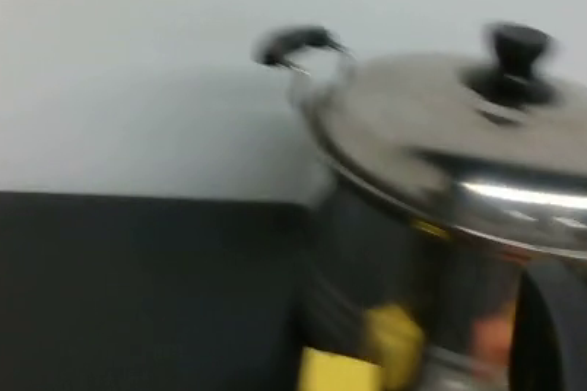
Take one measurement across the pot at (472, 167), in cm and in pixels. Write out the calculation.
Real span ≈ 21.5 cm
Opposite edges: (303, 327), (541, 70)
Span in the image = sqrt((541 - 303)^2 + (327 - 70)^2) = 350 px
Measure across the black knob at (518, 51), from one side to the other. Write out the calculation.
Real span ≈ 2.7 cm
Opposite edges: (493, 45), (539, 57)
Span in the image = sqrt((539 - 493)^2 + (57 - 45)^2) = 48 px
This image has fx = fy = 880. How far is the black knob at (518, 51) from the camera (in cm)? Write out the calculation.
Distance = focal length * real span / span in the image = 880 * 2.7 / 48 = 49.5 cm
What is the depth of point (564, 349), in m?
0.09
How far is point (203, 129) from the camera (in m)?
0.69
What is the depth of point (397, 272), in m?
0.48
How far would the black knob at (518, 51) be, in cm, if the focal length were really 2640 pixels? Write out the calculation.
Distance = focal length * real span / span in the image = 2640 * 2.7 / 48 = 148.5 cm
